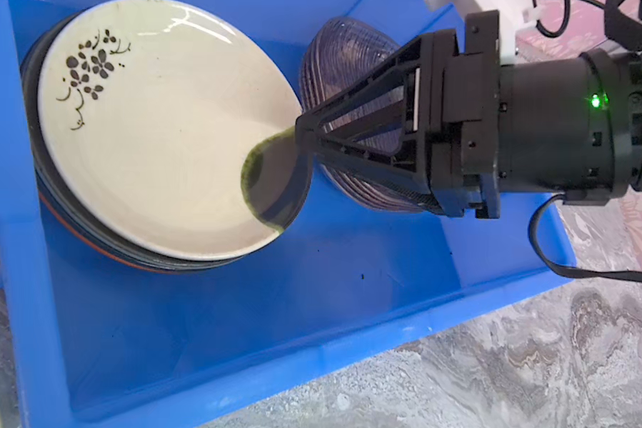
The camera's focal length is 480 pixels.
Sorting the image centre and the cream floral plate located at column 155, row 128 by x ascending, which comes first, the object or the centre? The object
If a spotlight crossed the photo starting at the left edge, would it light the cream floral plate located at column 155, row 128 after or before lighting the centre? Before
